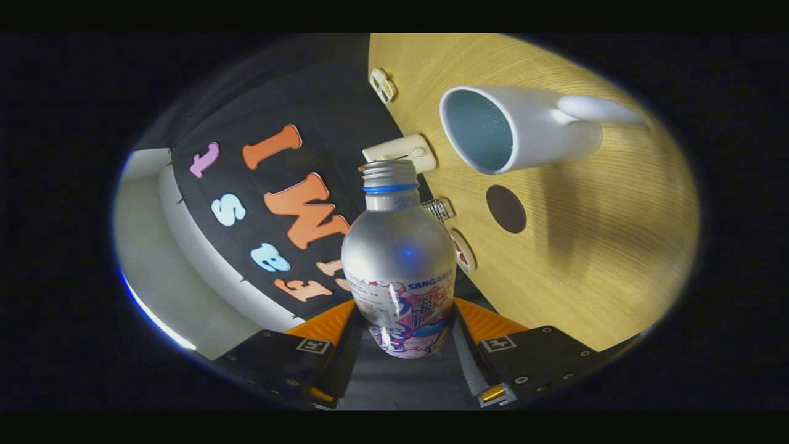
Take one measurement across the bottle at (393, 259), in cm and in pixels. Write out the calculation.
Physical size ≈ 5.7 cm
Edges: (344, 273), (451, 244)
Size in the image = √((451 − 344)² + (273 − 244)²) = 111 px
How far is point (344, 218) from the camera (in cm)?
91.0
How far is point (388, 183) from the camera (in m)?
0.09
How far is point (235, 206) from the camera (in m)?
0.73
